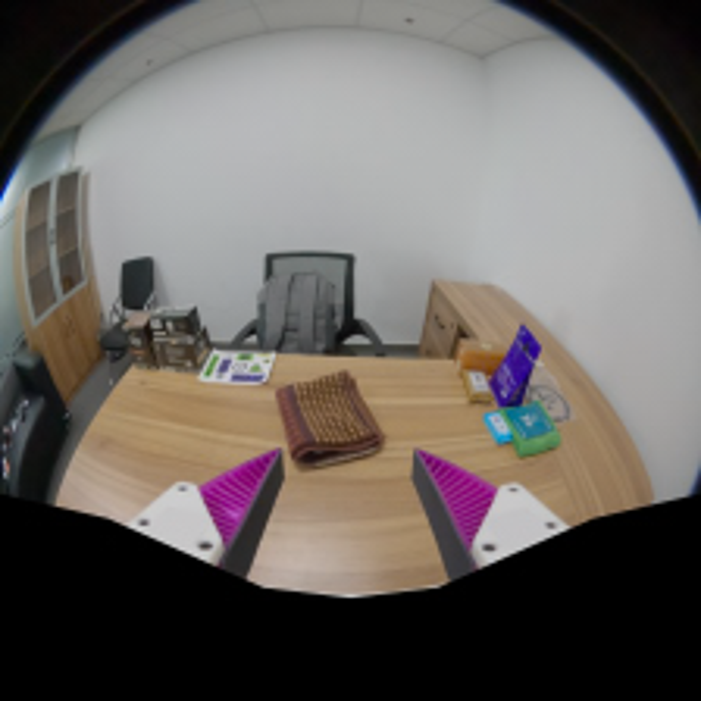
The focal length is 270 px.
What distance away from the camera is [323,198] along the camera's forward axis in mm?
1458

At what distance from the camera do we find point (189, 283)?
1659 millimetres

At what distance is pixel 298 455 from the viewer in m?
0.435

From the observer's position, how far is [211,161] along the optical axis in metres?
1.223

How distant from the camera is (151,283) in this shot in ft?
5.089

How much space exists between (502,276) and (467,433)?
125.5 centimetres

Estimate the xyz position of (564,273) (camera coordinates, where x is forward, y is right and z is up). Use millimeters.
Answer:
(906, 960, 340)

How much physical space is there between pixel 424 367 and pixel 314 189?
4.213ft

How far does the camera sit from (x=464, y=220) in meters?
1.566

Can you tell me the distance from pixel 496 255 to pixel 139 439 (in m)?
1.869

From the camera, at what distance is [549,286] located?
1023 millimetres

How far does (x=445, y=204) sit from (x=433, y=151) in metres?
0.372

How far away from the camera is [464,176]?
139.7cm

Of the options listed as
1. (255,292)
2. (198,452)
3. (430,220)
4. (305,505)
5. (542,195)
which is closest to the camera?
(305,505)

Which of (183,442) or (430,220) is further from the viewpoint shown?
(430,220)

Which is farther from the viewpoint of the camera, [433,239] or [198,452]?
[433,239]

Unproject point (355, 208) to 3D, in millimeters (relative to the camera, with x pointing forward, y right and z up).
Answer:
(1504, 25, 855)

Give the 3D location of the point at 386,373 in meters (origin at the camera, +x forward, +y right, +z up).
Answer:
(0.700, 0.091, -0.063)

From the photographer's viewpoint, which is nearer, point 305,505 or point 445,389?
point 305,505

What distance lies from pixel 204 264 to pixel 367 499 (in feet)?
5.807

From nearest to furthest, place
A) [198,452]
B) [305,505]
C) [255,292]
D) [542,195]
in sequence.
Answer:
1. [305,505]
2. [198,452]
3. [542,195]
4. [255,292]

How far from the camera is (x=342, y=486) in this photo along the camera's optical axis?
43.1 cm

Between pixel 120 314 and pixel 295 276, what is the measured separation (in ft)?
5.662
